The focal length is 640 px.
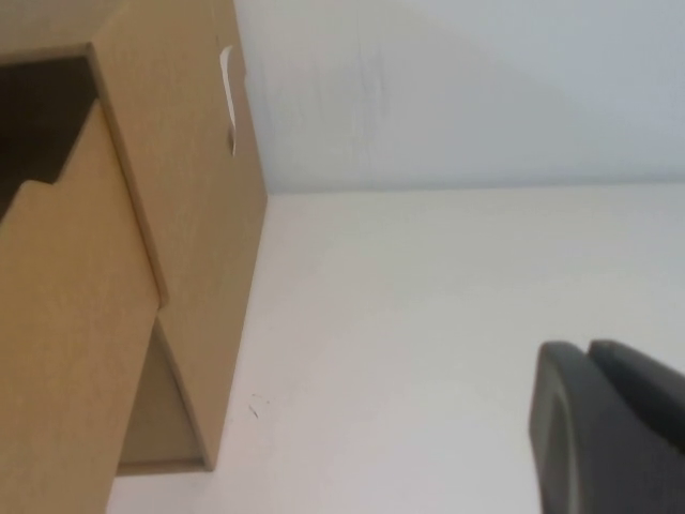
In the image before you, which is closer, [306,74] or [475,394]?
[475,394]

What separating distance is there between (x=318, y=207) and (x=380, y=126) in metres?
0.107

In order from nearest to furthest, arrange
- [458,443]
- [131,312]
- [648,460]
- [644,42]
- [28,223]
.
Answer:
[648,460]
[28,223]
[131,312]
[458,443]
[644,42]

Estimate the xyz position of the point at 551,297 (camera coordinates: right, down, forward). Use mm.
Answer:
(179, 27, 533)

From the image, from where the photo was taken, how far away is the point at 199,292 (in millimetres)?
421

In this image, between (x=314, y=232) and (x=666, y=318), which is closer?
(x=666, y=318)

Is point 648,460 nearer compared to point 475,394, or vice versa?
point 648,460

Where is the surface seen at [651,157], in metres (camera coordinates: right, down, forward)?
(0.317, -0.107, 0.653)

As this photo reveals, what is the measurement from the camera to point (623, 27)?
581mm

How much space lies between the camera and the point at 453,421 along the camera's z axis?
44.4cm

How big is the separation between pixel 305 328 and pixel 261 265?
107 mm

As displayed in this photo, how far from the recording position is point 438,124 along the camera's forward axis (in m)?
0.656

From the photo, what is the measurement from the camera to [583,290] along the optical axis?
534 millimetres

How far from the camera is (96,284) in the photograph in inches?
10.83

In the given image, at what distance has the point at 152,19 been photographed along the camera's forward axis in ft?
1.199

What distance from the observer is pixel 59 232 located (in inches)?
9.59

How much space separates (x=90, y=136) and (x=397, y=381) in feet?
0.950

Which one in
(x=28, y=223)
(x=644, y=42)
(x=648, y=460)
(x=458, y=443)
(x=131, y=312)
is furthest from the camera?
(x=644, y=42)

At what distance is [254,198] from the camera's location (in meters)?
0.634

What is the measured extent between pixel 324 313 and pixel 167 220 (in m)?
0.221

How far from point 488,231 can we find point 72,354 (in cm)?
45.0

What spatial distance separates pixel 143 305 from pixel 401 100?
1.317 feet

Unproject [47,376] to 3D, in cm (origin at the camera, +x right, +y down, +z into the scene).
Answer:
(-10.2, 4.0, 23.2)
